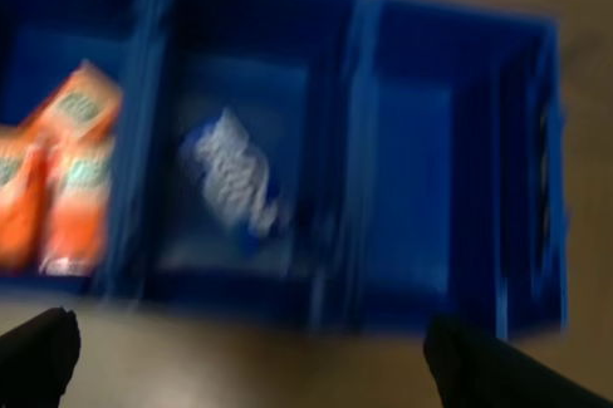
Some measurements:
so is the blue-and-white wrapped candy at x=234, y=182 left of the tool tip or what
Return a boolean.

true

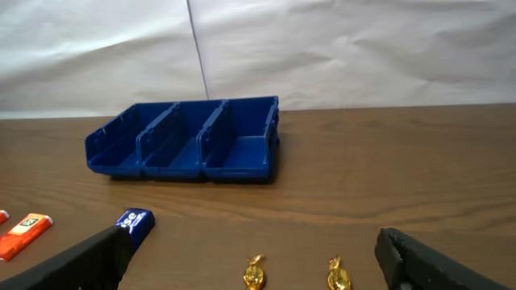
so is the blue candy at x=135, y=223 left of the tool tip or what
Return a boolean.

true

